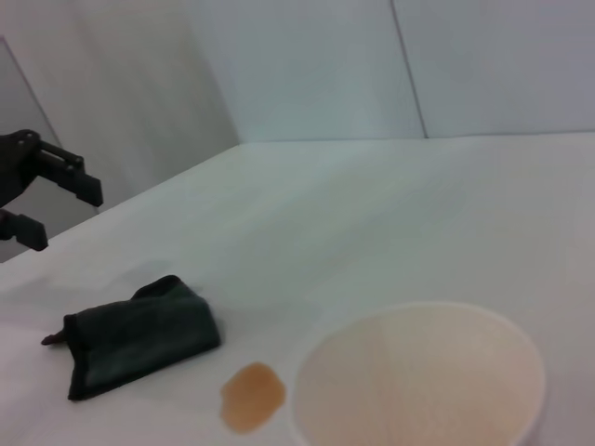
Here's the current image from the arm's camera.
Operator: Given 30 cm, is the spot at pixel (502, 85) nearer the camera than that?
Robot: No.
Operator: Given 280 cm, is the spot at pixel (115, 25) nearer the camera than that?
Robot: Yes.
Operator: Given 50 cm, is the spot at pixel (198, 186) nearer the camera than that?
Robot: No.
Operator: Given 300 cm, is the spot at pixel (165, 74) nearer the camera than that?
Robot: Yes.
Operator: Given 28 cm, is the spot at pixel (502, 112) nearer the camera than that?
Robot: No.
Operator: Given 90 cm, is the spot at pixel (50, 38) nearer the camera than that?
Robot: No.
